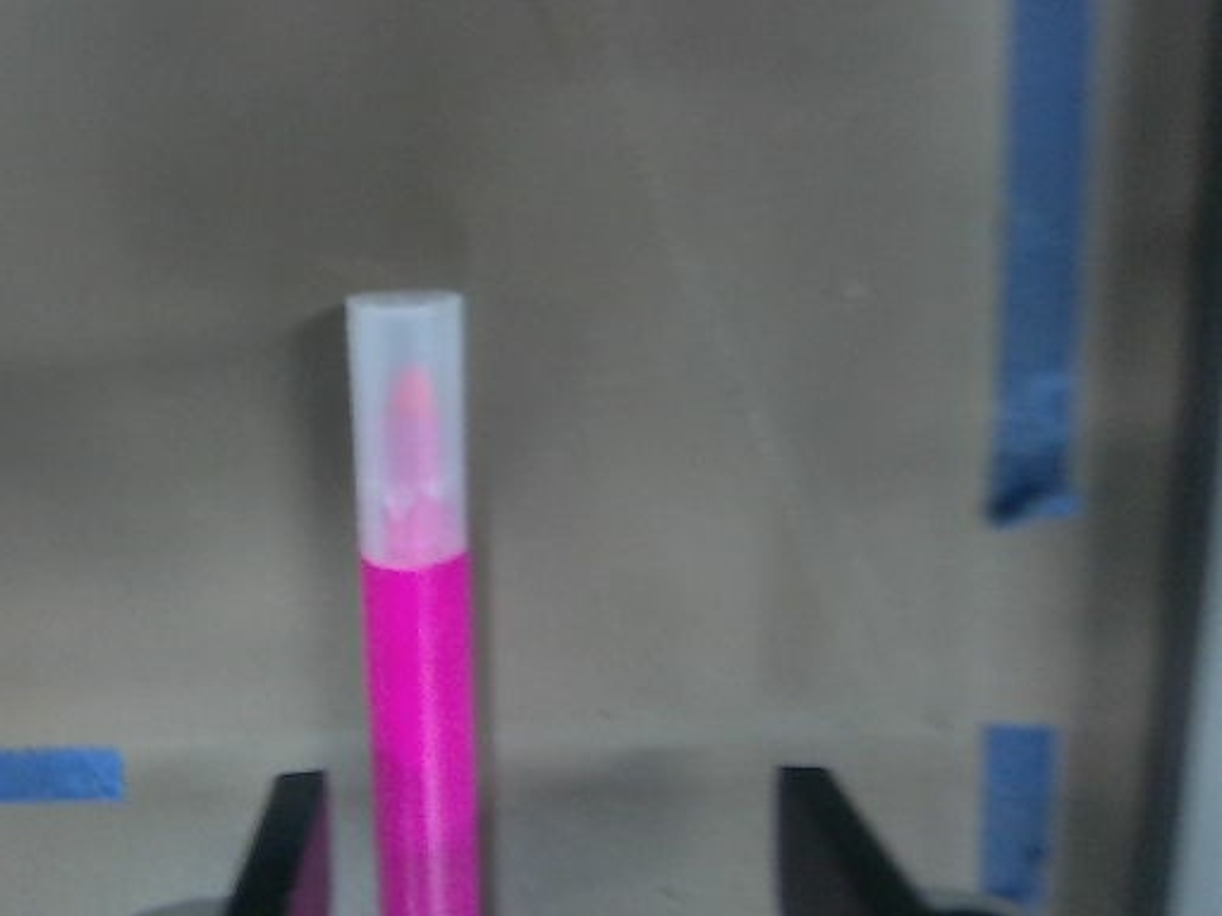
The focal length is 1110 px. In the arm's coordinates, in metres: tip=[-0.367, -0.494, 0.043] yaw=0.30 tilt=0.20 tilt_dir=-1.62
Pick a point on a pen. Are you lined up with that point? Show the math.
Pen: at (424, 756)
Spot straight below the gripper: (548, 683)
Offset right in the image ≈ -0.021 m
Offset up in the image ≈ -0.006 m
Image right, in the arm's axes = (cos(yaw), sin(yaw)) = (cos(0.30), sin(0.30)) = (0.955, 0.296)
Image up, in the arm's axes = (-sin(yaw), cos(yaw)) = (-0.296, 0.955)
Move = offset right * image right + offset up * image up = -0.021 * (0.955, 0.296) + (-0.006) * (-0.296, 0.955) = (-0.018, -0.012) m
Target = tip + move = (-0.367, -0.494) + (-0.018, -0.012) = (-0.385, -0.506) m
Distance to move = sqrt((-0.018)^2 + (-0.012)^2) = 0.022 m
Lined up (within 0.02 m)? 0.022 >= 0.02, so no
